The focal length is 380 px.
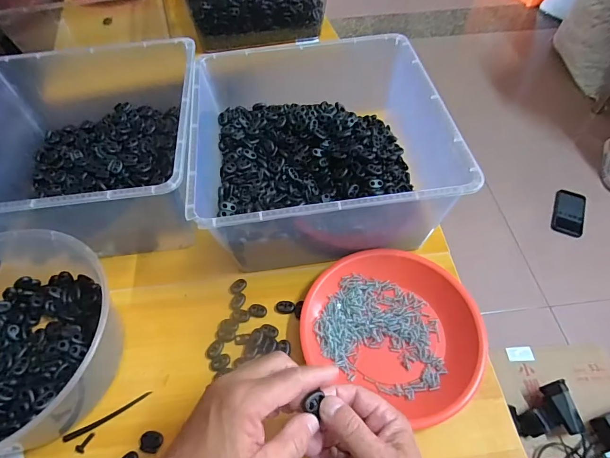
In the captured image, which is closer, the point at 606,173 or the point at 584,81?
the point at 606,173

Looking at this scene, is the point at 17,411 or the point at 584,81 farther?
the point at 584,81

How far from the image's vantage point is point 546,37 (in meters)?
1.880

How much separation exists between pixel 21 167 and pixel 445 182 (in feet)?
1.963

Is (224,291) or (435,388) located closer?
(435,388)

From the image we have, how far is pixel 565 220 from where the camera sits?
1.128 m

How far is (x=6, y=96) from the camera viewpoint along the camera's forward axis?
1.830 ft

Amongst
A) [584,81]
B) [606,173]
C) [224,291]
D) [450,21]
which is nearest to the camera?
[224,291]

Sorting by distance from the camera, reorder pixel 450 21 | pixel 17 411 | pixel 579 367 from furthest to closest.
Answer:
pixel 450 21, pixel 579 367, pixel 17 411

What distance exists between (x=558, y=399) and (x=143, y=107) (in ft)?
2.652

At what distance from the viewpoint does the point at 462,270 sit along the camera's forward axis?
3.748 ft

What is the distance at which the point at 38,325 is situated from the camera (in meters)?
0.455

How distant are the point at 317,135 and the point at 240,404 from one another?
391 mm

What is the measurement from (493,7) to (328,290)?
6.688 ft

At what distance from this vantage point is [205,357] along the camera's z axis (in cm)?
43.2

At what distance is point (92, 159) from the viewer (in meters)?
0.561

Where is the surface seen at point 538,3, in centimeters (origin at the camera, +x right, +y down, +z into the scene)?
(116.2, -111.9, 188.6)

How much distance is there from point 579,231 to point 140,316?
1187mm

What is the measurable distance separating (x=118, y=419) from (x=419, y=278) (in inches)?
14.41

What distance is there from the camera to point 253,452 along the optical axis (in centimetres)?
26.3

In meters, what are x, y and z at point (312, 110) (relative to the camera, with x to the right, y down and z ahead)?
(0.011, -0.180, 0.578)

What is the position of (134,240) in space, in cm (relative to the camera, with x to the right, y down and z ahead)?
(-23.2, 1.5, 51.5)

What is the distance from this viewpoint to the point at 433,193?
0.378 meters
